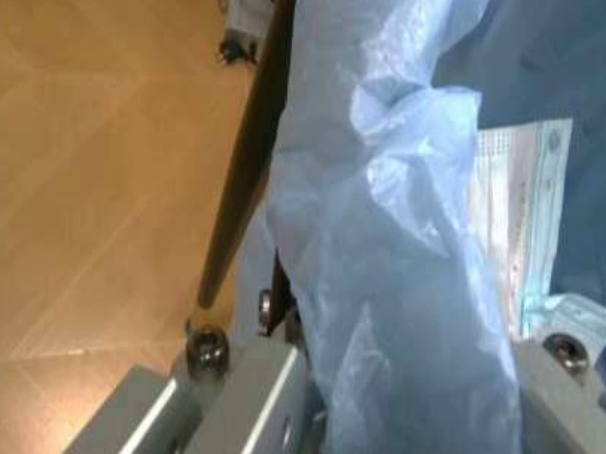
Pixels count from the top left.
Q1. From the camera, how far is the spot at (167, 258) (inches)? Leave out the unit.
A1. 33.1

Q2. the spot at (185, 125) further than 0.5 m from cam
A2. Yes.

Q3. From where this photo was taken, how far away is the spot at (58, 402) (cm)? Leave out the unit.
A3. 73.3

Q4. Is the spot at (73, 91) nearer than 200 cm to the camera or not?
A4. Yes.

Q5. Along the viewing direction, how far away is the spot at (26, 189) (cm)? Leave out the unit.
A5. 81.1

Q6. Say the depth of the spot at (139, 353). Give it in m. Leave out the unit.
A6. 0.786

